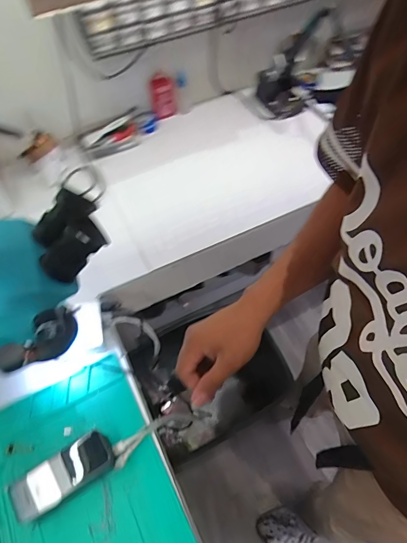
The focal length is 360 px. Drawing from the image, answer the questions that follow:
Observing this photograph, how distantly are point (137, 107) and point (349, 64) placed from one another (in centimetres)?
63.7

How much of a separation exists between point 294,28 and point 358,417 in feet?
3.248

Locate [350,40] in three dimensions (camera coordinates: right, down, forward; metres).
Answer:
(0.427, -0.668, 1.041)

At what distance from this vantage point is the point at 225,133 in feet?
3.473

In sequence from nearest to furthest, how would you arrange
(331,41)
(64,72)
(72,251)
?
(72,251) < (64,72) < (331,41)

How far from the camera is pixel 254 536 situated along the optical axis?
1.101 metres

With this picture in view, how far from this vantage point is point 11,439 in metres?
0.542

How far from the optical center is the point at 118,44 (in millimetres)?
725

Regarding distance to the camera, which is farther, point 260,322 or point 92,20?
point 92,20

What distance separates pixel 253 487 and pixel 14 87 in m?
1.305

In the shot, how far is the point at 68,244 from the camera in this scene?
38.6 centimetres

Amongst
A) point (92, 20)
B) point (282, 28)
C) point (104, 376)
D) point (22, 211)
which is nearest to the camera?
point (104, 376)

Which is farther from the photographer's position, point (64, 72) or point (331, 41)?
point (331, 41)

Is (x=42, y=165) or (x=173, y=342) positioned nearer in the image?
(x=42, y=165)

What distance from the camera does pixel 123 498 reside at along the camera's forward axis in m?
0.495

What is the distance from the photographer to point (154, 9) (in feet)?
2.287

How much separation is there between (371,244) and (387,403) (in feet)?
0.418

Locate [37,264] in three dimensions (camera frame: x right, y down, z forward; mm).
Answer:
(-188, -8, 410)

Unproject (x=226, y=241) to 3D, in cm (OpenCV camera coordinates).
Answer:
(4.8, -6.2, 75.3)

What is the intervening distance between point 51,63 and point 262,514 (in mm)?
1346

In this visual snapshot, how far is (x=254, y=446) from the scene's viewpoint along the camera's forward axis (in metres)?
1.258

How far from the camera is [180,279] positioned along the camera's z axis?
770 mm

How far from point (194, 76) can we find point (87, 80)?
0.271 meters
